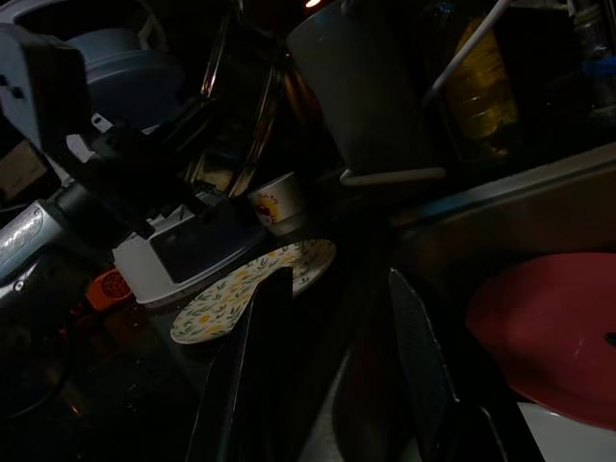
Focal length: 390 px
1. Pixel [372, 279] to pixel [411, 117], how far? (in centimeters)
20.1 centimeters
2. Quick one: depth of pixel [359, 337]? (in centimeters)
28.9 centimeters
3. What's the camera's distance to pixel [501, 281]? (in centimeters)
38.9 centimeters
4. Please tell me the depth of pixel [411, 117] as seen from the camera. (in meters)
0.441 meters
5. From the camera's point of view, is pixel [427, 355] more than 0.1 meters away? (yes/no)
no
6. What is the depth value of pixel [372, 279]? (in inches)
14.1 inches
